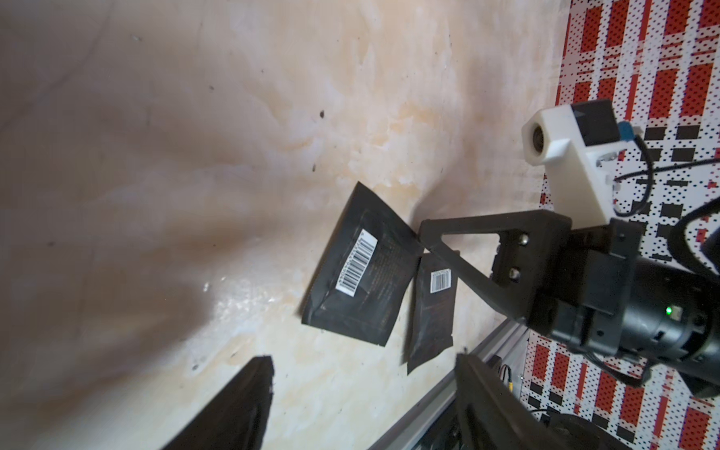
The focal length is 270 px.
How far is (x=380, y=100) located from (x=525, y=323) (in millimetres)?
151

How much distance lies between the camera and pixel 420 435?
0.264 m

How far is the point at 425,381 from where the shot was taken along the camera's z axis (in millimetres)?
262

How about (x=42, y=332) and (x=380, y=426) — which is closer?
(x=42, y=332)

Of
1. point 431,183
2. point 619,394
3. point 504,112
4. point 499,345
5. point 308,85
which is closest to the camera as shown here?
point 308,85

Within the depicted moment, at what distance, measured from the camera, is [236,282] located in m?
0.116

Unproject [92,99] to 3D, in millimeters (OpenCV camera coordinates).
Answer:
(-75, -33, 76)

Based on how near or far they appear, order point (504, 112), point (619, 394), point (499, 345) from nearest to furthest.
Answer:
point (504, 112) → point (499, 345) → point (619, 394)

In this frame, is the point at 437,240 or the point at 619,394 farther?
the point at 619,394

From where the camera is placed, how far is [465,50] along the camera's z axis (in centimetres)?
21.7

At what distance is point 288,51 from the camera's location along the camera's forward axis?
115mm

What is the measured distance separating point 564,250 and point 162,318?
7.90 inches

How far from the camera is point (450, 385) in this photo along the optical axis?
0.297 meters

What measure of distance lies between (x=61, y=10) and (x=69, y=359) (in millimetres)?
92

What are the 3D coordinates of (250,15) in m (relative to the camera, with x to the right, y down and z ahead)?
(-0.042, -0.075, 0.102)

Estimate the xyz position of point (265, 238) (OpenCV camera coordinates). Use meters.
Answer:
(-0.042, 0.005, 0.122)

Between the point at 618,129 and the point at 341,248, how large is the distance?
200 mm

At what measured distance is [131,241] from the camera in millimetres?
88

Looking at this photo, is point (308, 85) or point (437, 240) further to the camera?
point (437, 240)

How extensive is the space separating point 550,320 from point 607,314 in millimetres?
24

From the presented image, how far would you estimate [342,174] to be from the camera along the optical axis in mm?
148

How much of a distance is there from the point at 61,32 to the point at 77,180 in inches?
1.42

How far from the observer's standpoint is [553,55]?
0.397 meters
